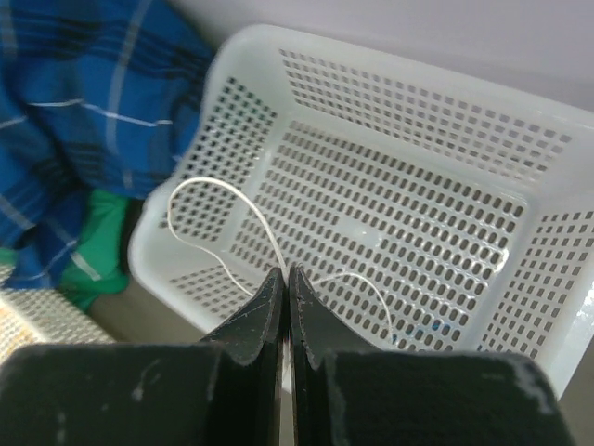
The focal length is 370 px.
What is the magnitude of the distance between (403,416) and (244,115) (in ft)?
1.241

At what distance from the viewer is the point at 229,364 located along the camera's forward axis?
0.119 feet

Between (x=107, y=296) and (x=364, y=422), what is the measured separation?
52.6 cm

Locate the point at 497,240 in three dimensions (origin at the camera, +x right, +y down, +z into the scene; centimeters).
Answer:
(18.4, 1.3, 33.1)

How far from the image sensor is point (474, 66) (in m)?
0.258

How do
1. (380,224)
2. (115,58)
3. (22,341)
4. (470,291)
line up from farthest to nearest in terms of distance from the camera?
(22,341), (380,224), (470,291), (115,58)

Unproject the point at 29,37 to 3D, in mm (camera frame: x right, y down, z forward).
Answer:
(-219, -154, 294)

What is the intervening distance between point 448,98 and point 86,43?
1.002 ft

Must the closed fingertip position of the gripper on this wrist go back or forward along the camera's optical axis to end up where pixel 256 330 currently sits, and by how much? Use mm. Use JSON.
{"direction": "back", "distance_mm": 65}

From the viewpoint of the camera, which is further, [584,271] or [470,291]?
[470,291]

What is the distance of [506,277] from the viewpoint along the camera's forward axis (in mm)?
321

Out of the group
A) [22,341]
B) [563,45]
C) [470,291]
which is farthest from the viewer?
[22,341]

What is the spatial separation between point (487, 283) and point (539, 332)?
87 millimetres

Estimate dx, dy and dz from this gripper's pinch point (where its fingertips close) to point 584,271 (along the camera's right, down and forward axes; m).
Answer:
(0.186, 0.009, 0.080)

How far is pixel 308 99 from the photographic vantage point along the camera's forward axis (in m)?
0.388

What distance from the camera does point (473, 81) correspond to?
260mm

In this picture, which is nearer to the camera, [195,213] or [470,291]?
[470,291]

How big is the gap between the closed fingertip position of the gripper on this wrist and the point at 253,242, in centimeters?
27.2

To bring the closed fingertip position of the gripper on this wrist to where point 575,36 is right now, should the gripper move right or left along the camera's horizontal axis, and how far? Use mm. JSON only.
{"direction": "right", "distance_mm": 157}

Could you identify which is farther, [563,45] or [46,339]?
[46,339]

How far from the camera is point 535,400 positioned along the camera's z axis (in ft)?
0.103

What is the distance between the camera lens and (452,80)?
266mm

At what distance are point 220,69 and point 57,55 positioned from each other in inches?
5.46

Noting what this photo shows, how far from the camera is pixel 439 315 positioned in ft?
1.111

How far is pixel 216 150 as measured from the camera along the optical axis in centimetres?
36.9

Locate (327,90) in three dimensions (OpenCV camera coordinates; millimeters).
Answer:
(30, -132, 355)

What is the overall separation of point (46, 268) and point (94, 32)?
254 millimetres
